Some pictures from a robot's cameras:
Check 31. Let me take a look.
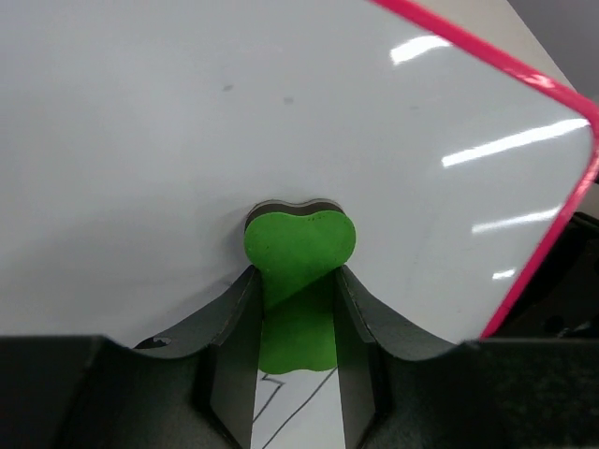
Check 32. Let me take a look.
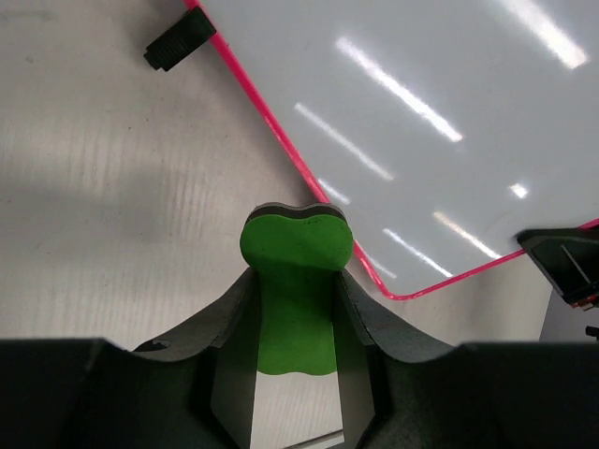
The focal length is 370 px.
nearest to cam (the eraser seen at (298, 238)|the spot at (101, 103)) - The eraser seen at (298, 238)
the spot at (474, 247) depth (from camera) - 11.5 in
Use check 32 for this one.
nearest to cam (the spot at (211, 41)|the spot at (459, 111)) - The spot at (211, 41)
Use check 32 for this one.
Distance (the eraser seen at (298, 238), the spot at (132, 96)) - 4.7 in
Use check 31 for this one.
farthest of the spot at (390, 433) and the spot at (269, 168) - The spot at (269, 168)
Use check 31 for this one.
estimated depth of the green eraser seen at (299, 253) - 5.2 in
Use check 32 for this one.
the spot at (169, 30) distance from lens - 6.8 in
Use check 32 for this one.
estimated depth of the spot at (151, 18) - 7.0 in
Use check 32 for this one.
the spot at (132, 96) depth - 7.1 in
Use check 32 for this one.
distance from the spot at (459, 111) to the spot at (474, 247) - 4.6 in
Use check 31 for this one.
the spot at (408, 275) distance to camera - 6.3 in
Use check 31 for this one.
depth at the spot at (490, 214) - 6.1 in
